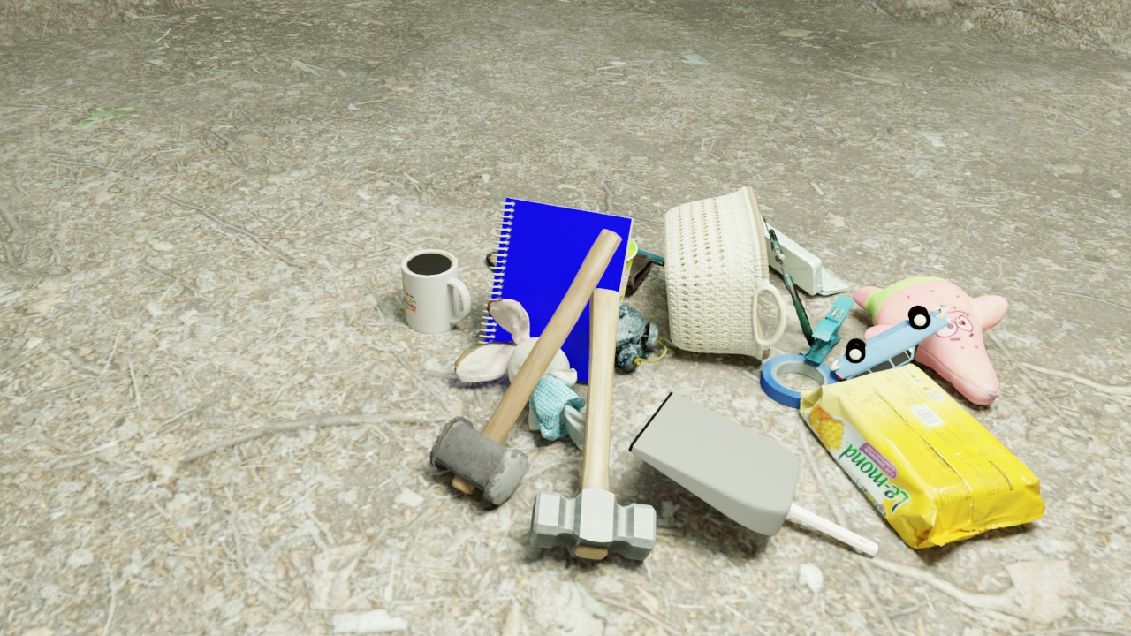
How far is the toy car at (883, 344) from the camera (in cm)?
99.9
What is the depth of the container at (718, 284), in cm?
108.8
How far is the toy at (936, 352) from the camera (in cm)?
106.0
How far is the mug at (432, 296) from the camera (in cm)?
109.6
